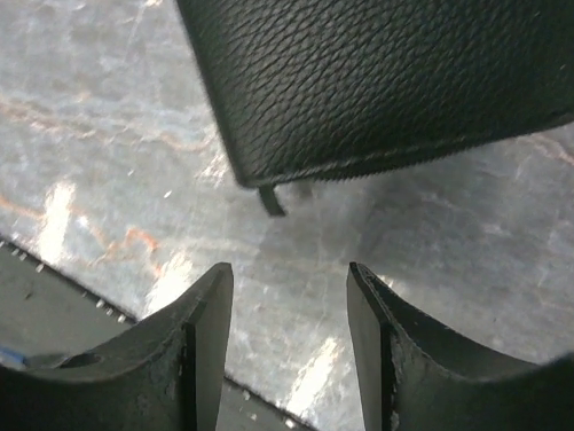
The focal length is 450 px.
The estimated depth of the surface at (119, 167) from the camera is 17.1 cm.
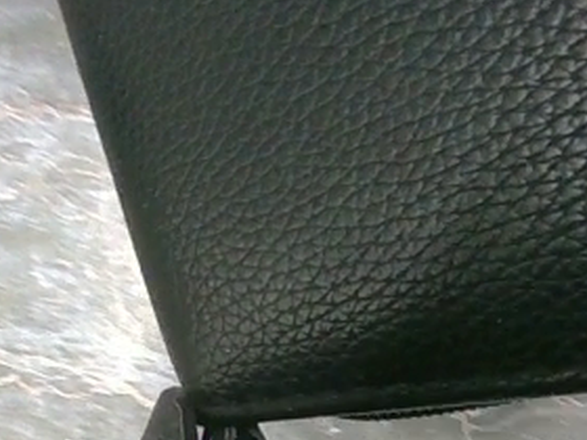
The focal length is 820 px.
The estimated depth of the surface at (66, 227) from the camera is 17.9 cm.
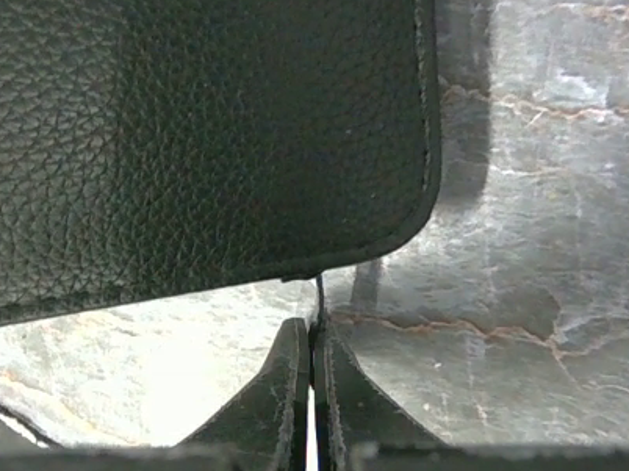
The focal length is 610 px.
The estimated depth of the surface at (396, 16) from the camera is 11.0 cm.
